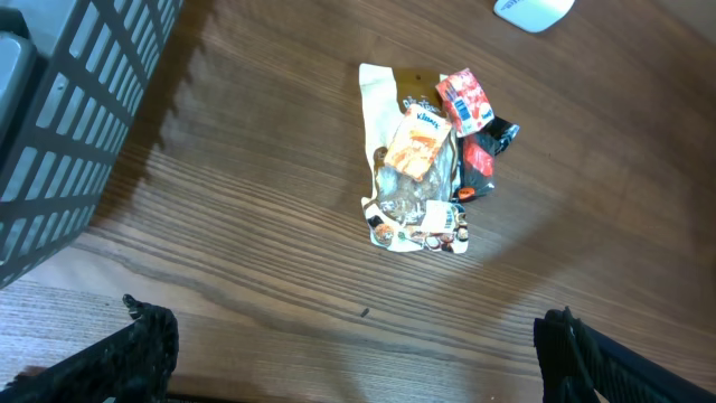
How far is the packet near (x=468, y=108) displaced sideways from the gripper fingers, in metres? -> right 0.129 m
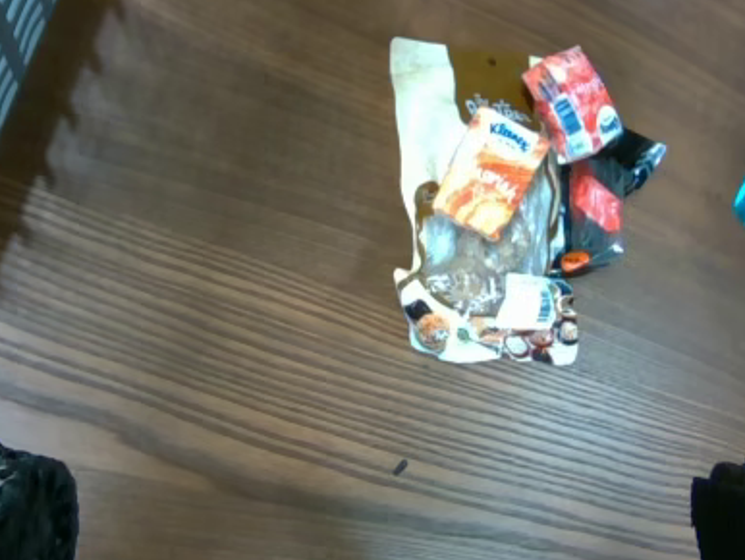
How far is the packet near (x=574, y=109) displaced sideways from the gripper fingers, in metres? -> right 0.126 m
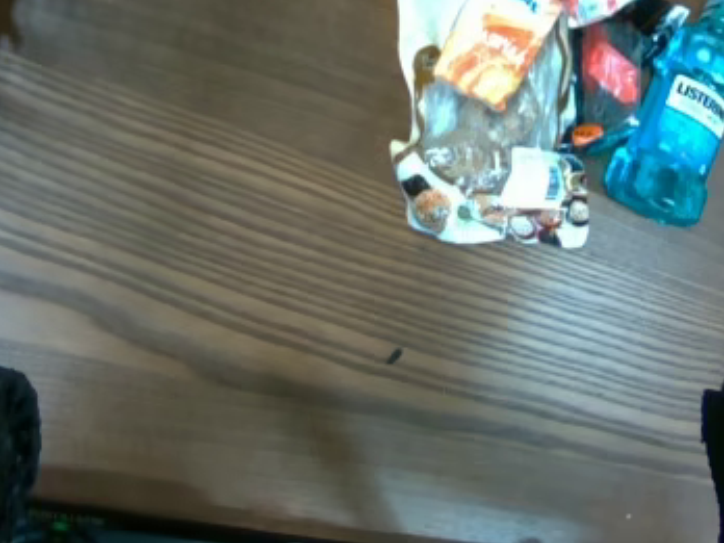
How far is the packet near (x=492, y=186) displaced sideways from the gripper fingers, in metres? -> right 0.073 m
